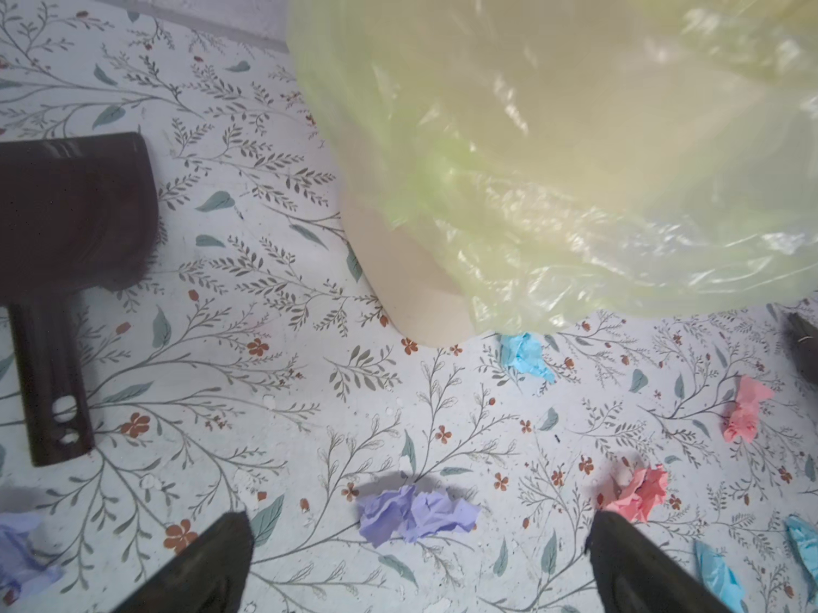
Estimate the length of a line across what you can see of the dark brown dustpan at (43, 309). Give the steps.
Actual size ≈ 24.4 cm
Edges: (43, 141), (43, 465)
Apparent size = 465 - 141 = 324 px
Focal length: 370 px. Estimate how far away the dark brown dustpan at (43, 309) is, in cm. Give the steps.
Distance from the camera = focal length · actual size / apparent size = 370 · 24.4 / 324 = 27.9 cm
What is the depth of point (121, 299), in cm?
27.8
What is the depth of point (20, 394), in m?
0.239
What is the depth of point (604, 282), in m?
0.148
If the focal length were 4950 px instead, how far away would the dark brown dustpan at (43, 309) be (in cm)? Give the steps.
Distance from the camera = focal length · actual size / apparent size = 4950 · 24.4 / 324 = 372.8 cm
